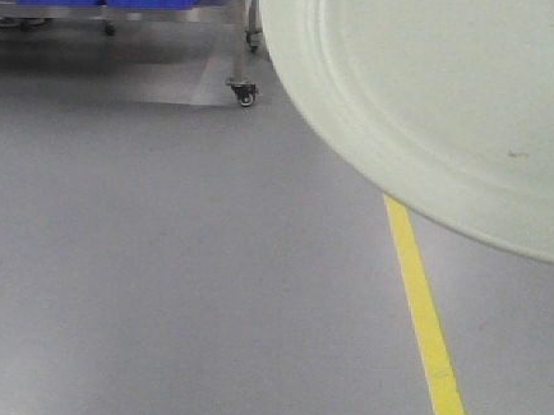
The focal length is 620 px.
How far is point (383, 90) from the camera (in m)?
0.246
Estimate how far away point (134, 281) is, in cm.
150.9
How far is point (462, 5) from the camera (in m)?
0.252
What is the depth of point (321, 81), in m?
0.246
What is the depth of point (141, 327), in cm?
137.1
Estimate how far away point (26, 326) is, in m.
1.382
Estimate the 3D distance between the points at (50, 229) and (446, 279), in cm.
102.1
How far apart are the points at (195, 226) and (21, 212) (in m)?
0.507
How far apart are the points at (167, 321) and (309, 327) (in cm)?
31.2
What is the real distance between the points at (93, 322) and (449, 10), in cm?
126.8
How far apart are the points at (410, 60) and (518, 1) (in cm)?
4.8
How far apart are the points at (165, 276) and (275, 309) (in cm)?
28.4
